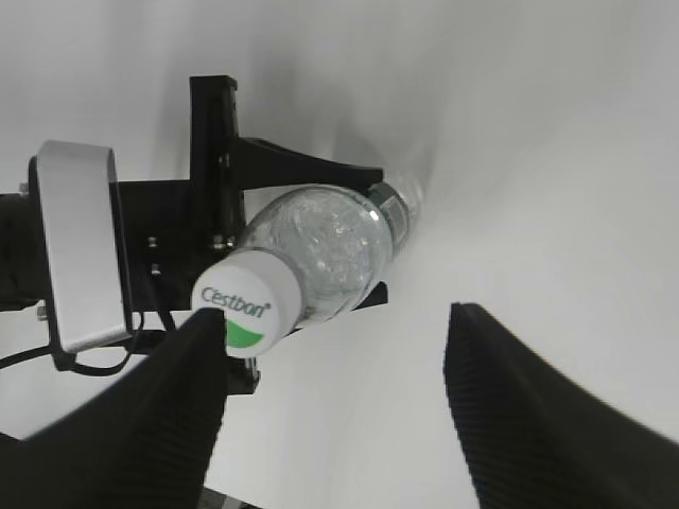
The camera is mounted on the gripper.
- How far back from the lens is the point at x=604, y=27? No need to be exact. Answer in a sentence.
- The camera is separated from the point at x=604, y=27 by 12 inches.
- In terms of distance to the camera, which is greater: the point at x=330, y=398 or the cap at x=246, y=299? Answer in a sentence.
- From the camera's viewpoint, the farther of the point at x=330, y=398 and the cap at x=246, y=299 is the point at x=330, y=398.
- How far away from the viewer does the point at x=598, y=88 sit? No need to be exact. Answer in a sentence.
- By my estimate, the point at x=598, y=88 is 12 inches from the camera.
- how far away is the point at x=330, y=398 from the cap at x=246, y=299
No need to be exact. Answer in a sentence.
- The distance from the cap at x=246, y=299 to the point at x=330, y=398 is 9 inches.
- Please report the distance between the lens and the point at x=35, y=399. No need to be exact. Answer in a sentence.
- The distance between the lens and the point at x=35, y=399 is 19 inches.
